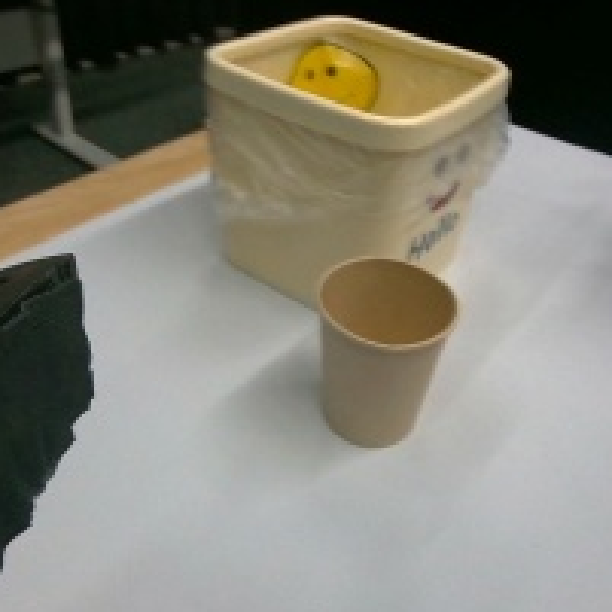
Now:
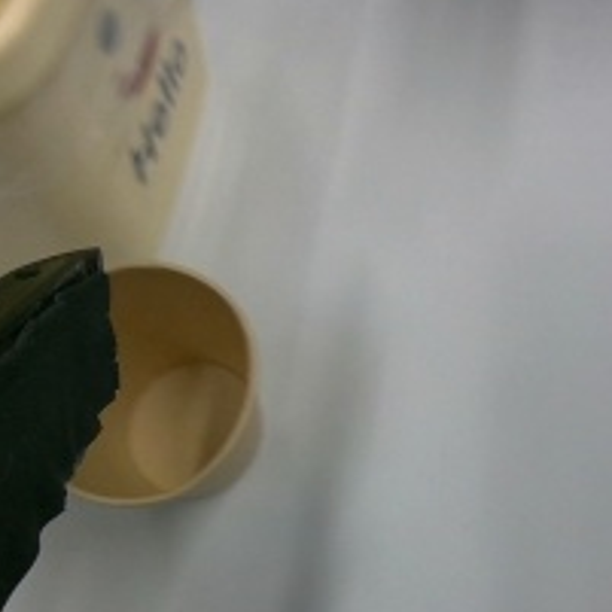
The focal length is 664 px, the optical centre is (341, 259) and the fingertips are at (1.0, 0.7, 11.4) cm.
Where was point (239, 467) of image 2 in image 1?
[389, 439]
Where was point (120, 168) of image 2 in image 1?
[406, 238]
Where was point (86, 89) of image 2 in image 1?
[422, 177]
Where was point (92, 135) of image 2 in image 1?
[409, 204]
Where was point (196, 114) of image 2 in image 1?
[446, 260]
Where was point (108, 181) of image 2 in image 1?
[398, 237]
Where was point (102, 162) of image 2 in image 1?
[403, 225]
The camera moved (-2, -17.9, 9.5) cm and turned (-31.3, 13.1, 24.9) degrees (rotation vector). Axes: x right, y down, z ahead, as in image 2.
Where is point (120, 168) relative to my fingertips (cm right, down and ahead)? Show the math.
Match in image 1: (406, 238)
Lens distortion: small
Corrected for the turn = (406, 238) rotated by (31.3, -13.1, -24.9) degrees = (143, -160)
Parallax in y = -160 - 168 = -328 px
Pixels from centre = -160 - 259 = -419 px
Depth = (focal length * move down - pixels from centre * move ahead) / parallax = (664 * (-17.9) - (-419) * 9.5) / (-328) = (-11885.6 - (-3980.5)) / (-328) = -7905.1 / (-328) = 24.1 cm
Right of the camera = (x - centre x) * depth / focal length = (120 - 341) * 24.1 / 664 = -8.0 cm
Down from the camera = (y - centre y) * depth / focal length = (168 - 259) * 24.1 / 664 = -3.3 cm
Offset = (right, down, depth) - fingertips = (-8.0, -3.3, 24.1) - (1.0, 0.7, 11.4) = (-9.0, -4.0, 12.7) cm
Between the fingers? no
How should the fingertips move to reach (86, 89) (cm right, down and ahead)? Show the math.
Match in image 1: (422, 177)
Lens distortion: small
Corrected for the turn = (422, 177) rotated by (31.3, -13.1, -24.9) degrees = (122, -255)
Parallax in y = -255 - 89 = -344 px
Pixels from centre = -255 - 259 = -514 px
Depth = (focal length * move down - pixels from centre * move ahead) / parallax = (664 * (-17.9) - (-514) * 9.5) / (-344) = (-11885.6 - (-4883)) / (-344) = -7002.6 / (-344) = 20.4 cm
Right of the camera = (x - centre x) * depth / focal length = (86 - 341) * 20.4 / 664 = -7.8 cm
Down from the camera = (y - centre y) * depth / focal length = (89 - 259) * 20.4 / 664 = -5.2 cm
Offset = (right, down, depth) - fingertips = (-7.8, -5.2, 20.4) - (1.0, 0.7, 11.4) = (-8.8, -5.9, 9.0) cm
Between the fingers? no
